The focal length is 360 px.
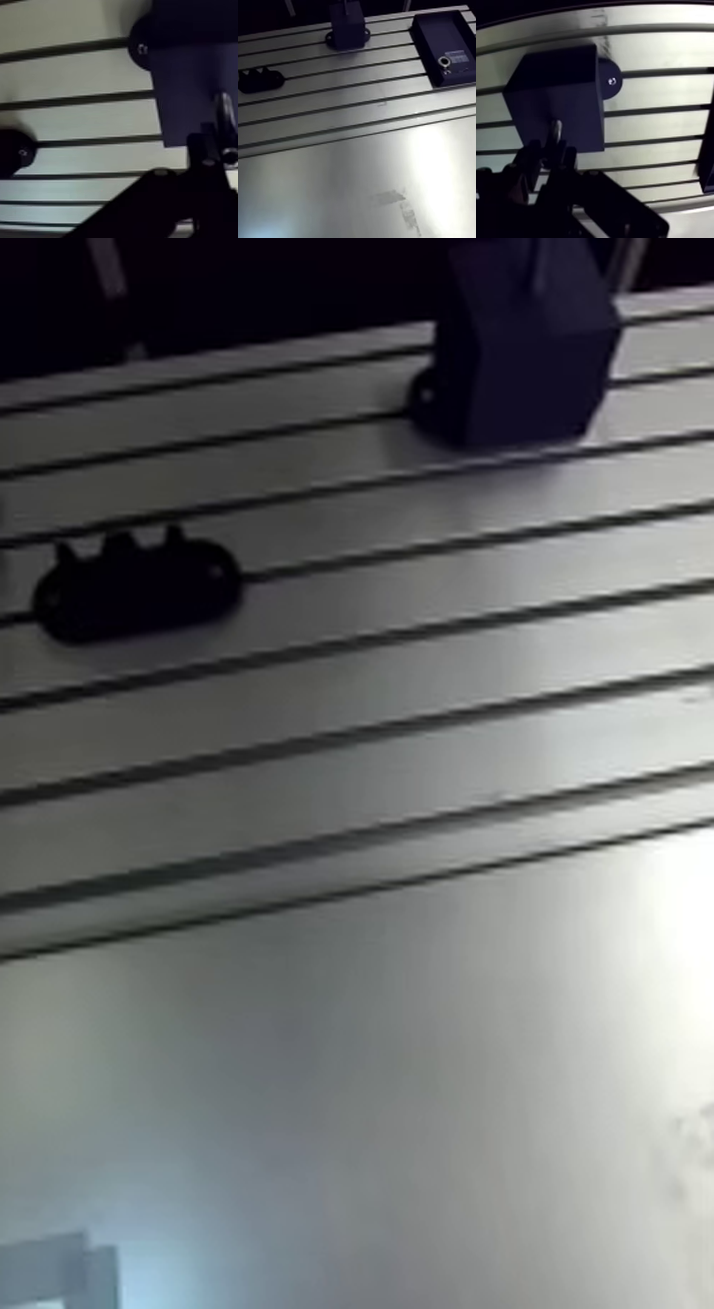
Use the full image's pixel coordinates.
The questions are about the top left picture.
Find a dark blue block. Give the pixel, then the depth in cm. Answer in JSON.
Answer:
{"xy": [214, 43], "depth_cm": 17.4}

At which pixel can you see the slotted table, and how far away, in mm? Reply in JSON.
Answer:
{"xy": [50, 81], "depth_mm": 292}

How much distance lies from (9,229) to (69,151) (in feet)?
0.702

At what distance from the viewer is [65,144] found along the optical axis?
1.140ft

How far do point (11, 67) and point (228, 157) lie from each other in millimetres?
198

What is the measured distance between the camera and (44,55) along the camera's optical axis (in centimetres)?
27.8

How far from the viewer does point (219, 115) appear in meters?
0.180

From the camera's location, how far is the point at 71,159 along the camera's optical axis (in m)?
0.357

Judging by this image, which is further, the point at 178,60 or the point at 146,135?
the point at 146,135

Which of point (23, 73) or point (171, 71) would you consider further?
point (23, 73)

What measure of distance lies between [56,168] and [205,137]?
0.782 ft

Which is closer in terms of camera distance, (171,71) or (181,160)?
(171,71)

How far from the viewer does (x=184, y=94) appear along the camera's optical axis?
197 millimetres

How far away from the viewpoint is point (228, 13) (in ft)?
0.627

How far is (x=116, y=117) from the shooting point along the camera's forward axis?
312 millimetres

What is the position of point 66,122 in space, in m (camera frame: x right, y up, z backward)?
(-0.047, -0.004, -0.324)

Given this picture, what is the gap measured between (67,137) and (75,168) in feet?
0.149

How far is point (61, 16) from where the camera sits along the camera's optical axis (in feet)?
0.823

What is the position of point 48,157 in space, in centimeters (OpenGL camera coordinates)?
(-7.2, -3.9, -36.1)
